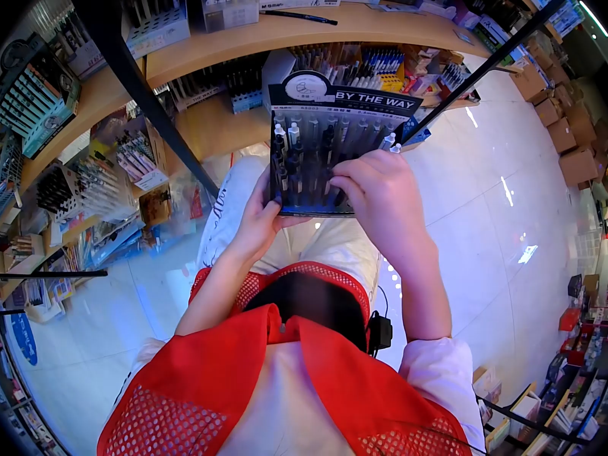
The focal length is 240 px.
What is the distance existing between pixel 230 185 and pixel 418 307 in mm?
454

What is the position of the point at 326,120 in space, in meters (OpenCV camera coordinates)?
(0.025, -0.124, 0.249)

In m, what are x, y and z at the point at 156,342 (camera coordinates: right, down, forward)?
(-0.215, 0.165, 0.260)

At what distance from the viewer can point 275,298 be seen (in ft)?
1.28

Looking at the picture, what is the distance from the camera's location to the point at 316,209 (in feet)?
1.07

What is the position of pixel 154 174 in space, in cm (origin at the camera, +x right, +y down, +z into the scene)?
(-35.3, -12.5, 46.0)

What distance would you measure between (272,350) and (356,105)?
29.5cm

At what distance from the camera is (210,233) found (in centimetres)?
49.6

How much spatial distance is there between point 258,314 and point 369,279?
299 millimetres

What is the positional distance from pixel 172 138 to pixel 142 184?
0.18m

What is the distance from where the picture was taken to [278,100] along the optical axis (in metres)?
0.22

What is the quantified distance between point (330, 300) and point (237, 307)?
0.563ft

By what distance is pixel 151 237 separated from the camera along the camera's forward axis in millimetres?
891

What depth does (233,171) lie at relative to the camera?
54.1cm

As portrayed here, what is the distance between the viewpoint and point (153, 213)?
90.7 cm

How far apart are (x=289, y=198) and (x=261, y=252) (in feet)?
0.29

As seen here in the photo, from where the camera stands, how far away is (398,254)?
0.20 meters

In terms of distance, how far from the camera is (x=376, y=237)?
20.9cm
